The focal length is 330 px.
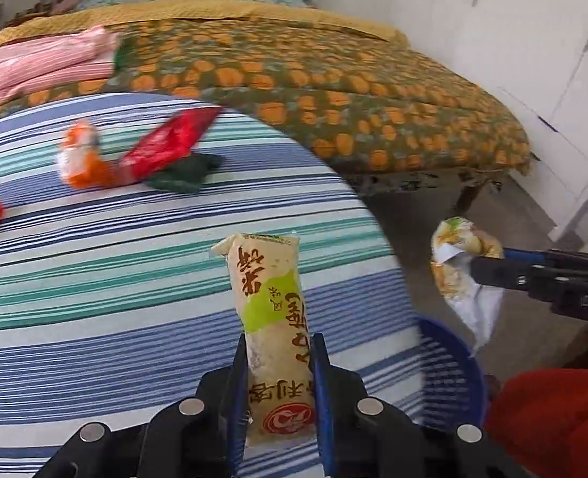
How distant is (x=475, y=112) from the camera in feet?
2.808

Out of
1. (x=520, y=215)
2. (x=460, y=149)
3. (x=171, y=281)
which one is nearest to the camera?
(x=171, y=281)

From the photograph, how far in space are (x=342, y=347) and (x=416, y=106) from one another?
703mm

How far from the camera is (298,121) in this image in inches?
22.02

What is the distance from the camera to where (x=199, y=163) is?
296 mm

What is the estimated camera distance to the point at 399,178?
0.876 m

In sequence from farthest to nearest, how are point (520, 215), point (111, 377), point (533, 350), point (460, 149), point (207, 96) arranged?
1. point (520, 215)
2. point (533, 350)
3. point (460, 149)
4. point (207, 96)
5. point (111, 377)

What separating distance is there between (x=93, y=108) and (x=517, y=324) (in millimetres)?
1264

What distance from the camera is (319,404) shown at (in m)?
0.083

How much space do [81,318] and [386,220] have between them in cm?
102.0

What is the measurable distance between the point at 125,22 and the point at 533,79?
195.2 centimetres

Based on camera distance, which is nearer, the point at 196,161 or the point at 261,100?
the point at 196,161

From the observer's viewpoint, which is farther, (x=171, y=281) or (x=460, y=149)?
(x=460, y=149)

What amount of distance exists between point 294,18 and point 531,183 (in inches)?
59.94

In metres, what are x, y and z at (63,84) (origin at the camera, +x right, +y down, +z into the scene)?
(-0.372, -0.265, 0.395)

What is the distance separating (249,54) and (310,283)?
0.591 meters

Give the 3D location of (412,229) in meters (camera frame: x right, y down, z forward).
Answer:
(0.413, -0.037, 1.088)

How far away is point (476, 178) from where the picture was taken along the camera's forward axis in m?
1.073

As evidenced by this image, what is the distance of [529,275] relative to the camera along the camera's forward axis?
0.495 feet

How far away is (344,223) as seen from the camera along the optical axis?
0.302m

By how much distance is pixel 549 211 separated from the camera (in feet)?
4.718

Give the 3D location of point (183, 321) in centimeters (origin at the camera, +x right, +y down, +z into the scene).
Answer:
(-7.0, 5.1, 19.4)

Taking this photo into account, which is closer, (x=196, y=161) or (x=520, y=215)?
(x=196, y=161)
